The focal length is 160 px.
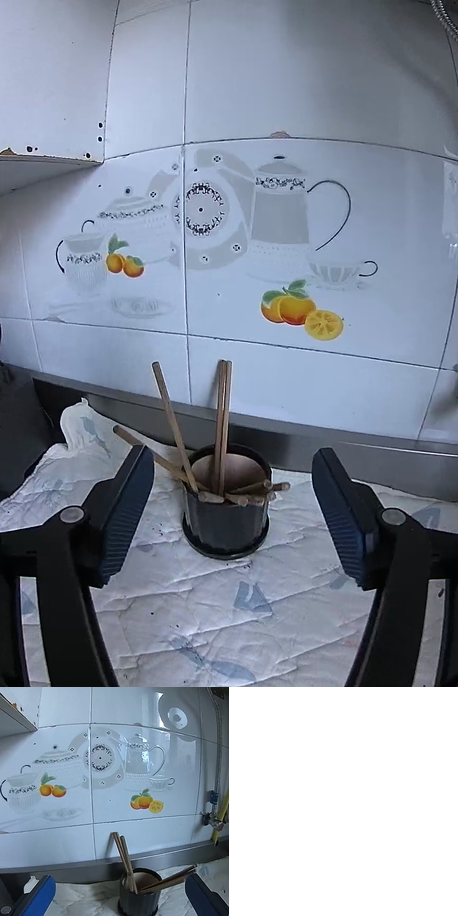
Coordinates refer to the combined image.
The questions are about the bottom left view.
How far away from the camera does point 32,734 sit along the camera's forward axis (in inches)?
12.52

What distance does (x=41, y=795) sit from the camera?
358 mm

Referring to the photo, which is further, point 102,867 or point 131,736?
point 102,867

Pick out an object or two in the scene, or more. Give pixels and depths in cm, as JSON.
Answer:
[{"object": "black holder", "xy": [139, 899], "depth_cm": 30.7}]

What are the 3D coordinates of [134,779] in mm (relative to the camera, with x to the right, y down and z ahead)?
(49, -58, 406)

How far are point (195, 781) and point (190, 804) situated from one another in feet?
0.254

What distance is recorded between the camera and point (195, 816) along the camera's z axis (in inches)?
19.18

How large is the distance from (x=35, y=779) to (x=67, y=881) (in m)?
0.286

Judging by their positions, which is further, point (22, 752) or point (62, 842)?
point (62, 842)

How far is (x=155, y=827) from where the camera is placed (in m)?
0.457

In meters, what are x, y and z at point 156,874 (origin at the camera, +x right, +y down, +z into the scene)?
(0.108, 0.185, 0.371)

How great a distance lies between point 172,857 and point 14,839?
0.479m

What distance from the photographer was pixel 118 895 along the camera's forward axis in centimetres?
41.9

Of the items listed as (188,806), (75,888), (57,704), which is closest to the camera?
(57,704)

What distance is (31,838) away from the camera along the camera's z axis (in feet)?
1.228

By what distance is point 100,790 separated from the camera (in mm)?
392

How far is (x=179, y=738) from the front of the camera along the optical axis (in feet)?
1.336

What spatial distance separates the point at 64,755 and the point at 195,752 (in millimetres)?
366
